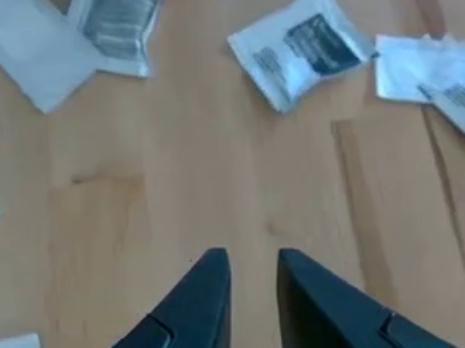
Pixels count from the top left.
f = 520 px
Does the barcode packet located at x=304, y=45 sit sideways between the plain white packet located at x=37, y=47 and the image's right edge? yes
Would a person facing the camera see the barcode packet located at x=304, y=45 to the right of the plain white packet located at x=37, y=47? no
